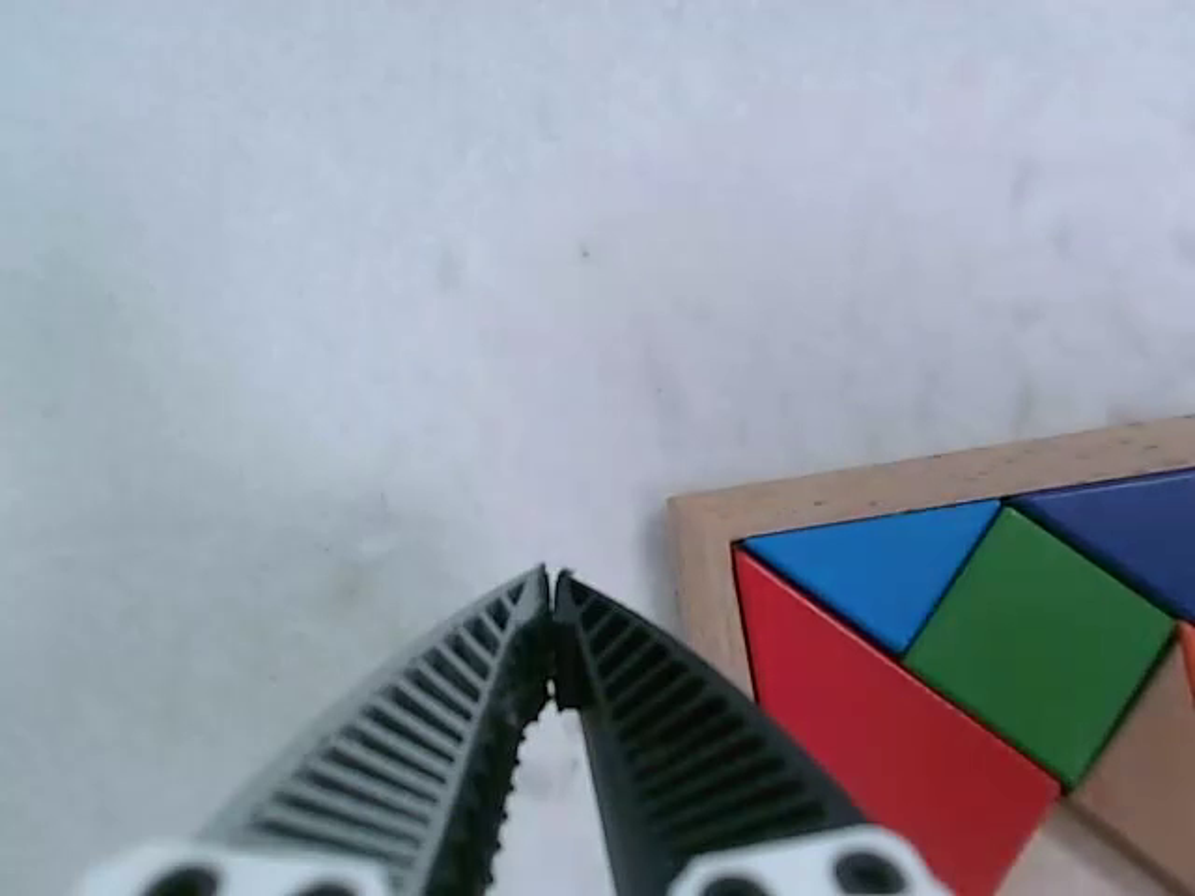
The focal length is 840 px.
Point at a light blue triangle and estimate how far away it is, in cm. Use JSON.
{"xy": [882, 570], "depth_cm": 14.9}
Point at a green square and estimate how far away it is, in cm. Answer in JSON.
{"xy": [1035, 643], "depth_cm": 14.6}
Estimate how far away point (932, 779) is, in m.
0.143
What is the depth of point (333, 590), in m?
0.162
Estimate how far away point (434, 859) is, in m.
0.078
